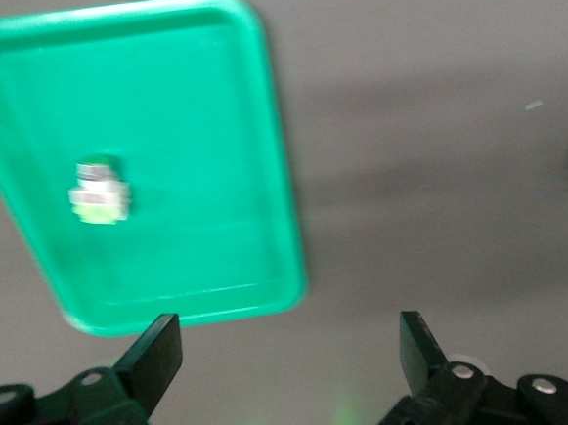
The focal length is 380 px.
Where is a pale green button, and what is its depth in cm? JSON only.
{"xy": [97, 193], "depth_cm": 36.1}
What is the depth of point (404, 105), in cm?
37.5
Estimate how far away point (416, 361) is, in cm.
12.4
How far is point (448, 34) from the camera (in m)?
0.35
